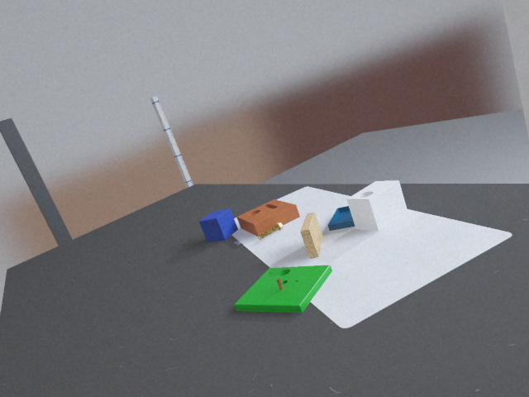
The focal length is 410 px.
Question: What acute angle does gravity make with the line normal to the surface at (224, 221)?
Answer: 90 deg.

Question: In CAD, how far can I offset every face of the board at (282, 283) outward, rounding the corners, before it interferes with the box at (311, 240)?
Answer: 34 millimetres.

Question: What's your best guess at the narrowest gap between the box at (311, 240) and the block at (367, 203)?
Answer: 50 millimetres.

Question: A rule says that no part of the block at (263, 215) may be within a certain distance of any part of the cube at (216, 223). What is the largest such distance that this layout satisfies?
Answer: 6 millimetres.

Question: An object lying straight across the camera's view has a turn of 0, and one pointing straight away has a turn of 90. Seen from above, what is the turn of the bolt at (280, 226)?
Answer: 36 deg.

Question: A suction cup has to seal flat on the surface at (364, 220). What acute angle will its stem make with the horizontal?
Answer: 0 deg.

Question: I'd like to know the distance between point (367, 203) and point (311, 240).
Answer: 93 millimetres.

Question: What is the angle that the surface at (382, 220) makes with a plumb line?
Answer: 0 deg.

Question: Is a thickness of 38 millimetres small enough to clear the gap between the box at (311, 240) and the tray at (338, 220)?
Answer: No.

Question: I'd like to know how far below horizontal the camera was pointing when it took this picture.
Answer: 13 deg.

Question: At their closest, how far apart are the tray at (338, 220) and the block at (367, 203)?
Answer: 8 millimetres.

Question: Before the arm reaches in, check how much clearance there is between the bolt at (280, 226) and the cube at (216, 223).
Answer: 97 millimetres.

